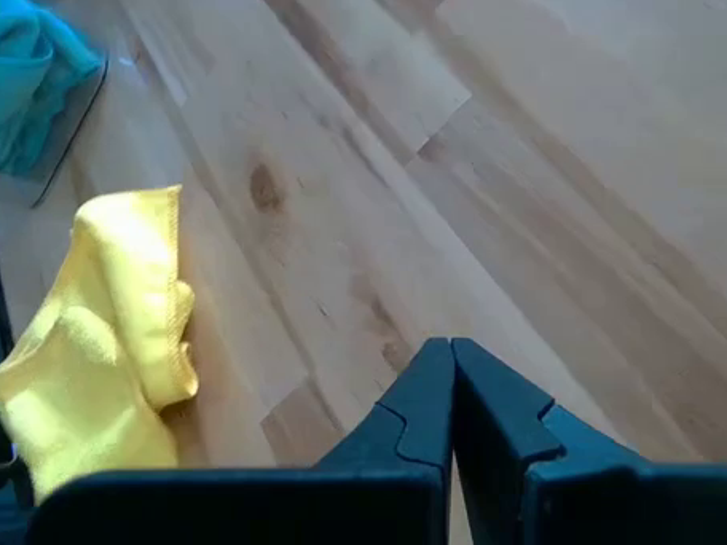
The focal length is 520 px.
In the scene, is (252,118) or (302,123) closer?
(302,123)

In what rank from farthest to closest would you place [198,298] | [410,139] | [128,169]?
[128,169], [198,298], [410,139]

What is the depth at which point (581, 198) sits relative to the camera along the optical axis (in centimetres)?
18.2

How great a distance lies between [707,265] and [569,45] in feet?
0.327

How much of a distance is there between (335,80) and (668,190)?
0.170 metres

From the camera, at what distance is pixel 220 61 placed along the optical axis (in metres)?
0.330

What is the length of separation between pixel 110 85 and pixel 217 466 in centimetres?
30.3

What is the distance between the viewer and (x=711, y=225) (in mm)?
156

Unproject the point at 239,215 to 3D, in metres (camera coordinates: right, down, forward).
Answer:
(-0.067, -0.031, 0.291)

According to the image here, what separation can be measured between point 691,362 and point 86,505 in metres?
0.168

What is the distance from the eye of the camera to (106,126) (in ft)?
1.309

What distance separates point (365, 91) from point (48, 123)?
1.026 ft

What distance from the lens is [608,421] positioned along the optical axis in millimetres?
163

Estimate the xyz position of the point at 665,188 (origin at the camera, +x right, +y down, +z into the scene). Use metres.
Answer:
(0.102, -0.028, 0.166)

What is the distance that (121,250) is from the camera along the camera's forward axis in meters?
0.289

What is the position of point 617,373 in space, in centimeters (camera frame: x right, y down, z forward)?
(8.4, 3.3, 16.4)

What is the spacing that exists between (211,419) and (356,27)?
0.215m

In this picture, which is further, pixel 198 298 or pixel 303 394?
pixel 198 298

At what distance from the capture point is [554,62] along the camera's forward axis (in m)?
0.198

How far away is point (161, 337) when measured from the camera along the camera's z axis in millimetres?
265

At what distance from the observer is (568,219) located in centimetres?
18.3

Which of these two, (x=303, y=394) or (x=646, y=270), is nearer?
(x=646, y=270)

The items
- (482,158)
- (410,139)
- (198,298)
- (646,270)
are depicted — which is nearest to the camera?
(646,270)
